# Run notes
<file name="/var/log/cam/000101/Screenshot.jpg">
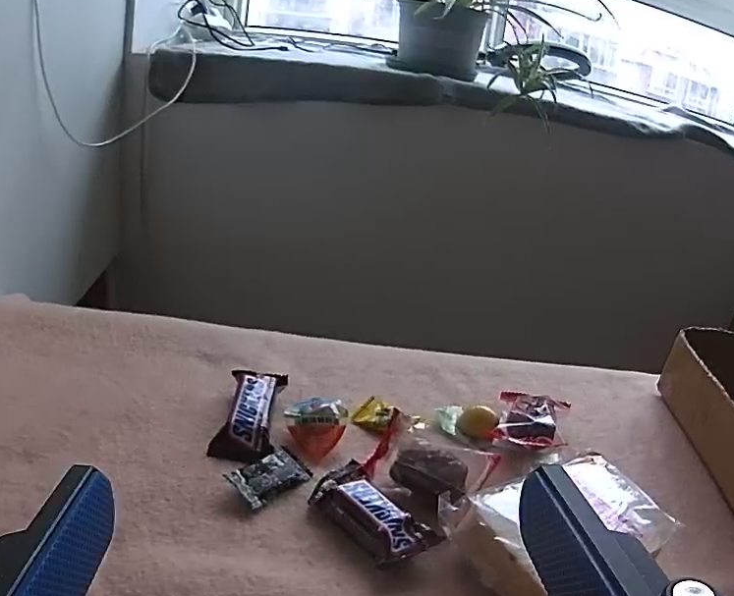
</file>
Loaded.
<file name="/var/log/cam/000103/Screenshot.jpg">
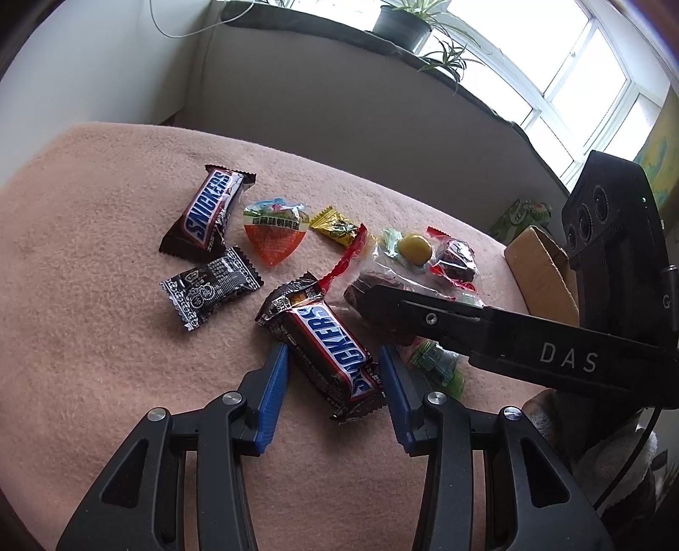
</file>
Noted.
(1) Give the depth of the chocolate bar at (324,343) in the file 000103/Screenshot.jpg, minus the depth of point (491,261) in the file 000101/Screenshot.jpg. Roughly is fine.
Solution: -83 cm
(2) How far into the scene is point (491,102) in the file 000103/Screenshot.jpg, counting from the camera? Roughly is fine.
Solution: 108 cm
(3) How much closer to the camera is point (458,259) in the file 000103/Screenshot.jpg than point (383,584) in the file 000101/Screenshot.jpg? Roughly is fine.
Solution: 10 cm
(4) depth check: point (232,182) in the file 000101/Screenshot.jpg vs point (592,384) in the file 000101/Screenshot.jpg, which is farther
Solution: point (232,182) in the file 000101/Screenshot.jpg
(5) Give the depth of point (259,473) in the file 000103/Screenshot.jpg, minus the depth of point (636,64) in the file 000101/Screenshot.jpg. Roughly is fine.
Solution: -148 cm
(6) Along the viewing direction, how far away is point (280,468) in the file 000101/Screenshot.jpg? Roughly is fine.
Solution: 35 cm
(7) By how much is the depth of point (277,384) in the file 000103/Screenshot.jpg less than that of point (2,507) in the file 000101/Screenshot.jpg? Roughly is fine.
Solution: 19 cm
